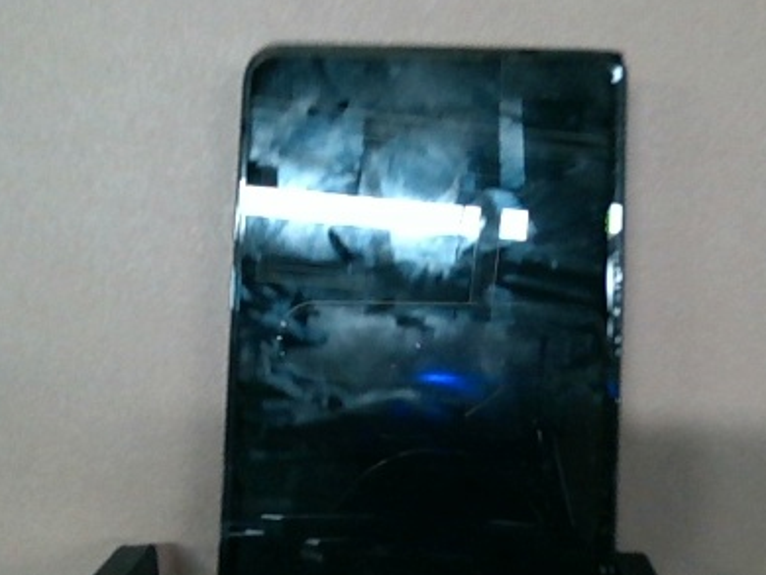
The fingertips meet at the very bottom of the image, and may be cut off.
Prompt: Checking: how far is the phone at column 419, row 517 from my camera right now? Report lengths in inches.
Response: 5.2 in.

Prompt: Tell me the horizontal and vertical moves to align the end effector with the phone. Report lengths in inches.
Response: 0.3 in right / 0.9 in up.

